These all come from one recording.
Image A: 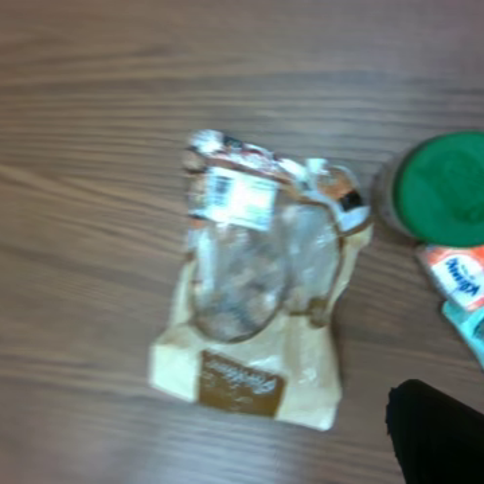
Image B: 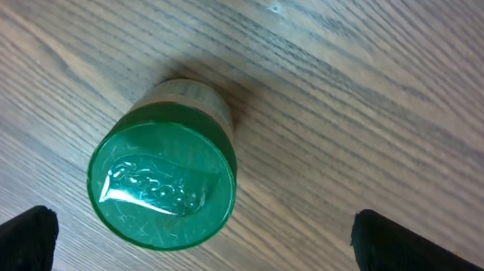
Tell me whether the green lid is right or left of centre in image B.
left
